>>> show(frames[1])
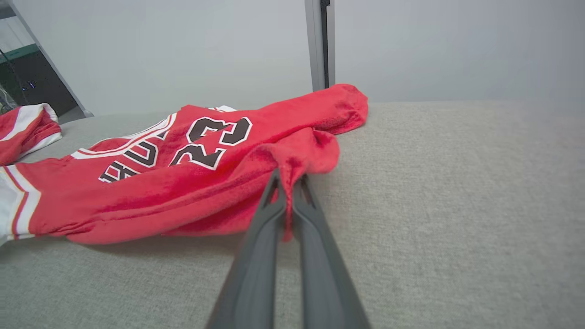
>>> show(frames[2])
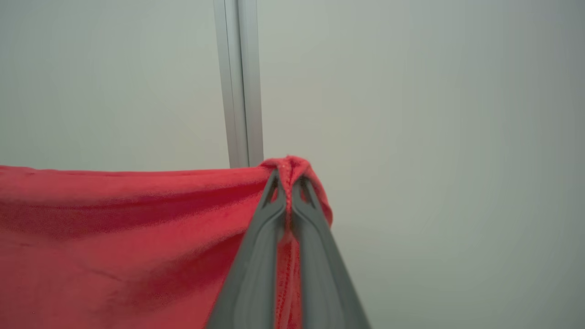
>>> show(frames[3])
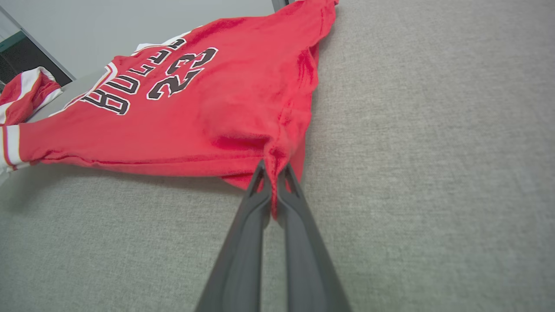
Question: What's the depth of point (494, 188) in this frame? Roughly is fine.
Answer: 11 cm

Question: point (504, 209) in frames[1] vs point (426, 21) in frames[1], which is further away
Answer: point (426, 21) in frames[1]

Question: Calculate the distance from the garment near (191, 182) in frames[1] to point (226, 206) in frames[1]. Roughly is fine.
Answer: 7 cm

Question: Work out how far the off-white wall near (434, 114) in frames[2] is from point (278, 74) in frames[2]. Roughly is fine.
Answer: 27 cm

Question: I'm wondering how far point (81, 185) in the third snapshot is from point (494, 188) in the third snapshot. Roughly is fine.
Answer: 32 cm

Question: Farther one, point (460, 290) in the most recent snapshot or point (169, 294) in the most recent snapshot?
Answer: point (169, 294) in the most recent snapshot

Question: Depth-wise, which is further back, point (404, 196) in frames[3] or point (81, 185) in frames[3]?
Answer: point (81, 185) in frames[3]

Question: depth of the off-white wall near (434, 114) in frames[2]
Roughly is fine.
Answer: 36 cm

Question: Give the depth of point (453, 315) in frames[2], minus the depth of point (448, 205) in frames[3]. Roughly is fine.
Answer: 37 cm

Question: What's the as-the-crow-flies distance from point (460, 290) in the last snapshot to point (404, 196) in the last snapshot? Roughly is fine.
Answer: 5 cm

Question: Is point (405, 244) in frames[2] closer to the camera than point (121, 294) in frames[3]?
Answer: no

